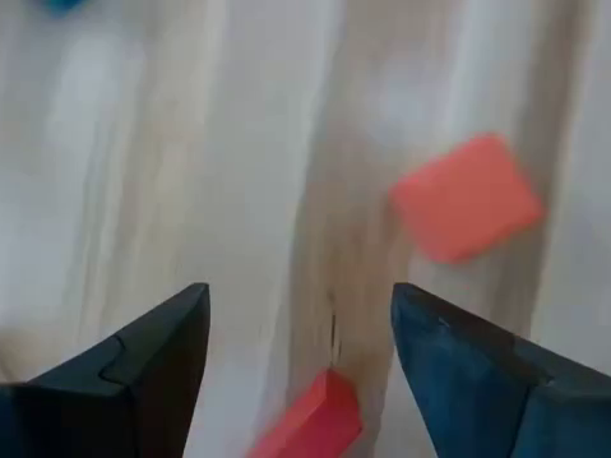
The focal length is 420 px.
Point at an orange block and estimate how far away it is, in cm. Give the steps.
Location: (464, 202)
Edges: (409, 233), (518, 171)
Size in the image = √((518 − 409)² + (233 − 171)²) = 125 px
True size ≈ 3.6 cm
Distance from the camera = focal length × true size / size in the image = 420 × 3.6 / 125 = 12.1 cm
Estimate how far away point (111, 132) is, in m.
0.170
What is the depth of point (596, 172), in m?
0.144
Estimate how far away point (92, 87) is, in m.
0.172
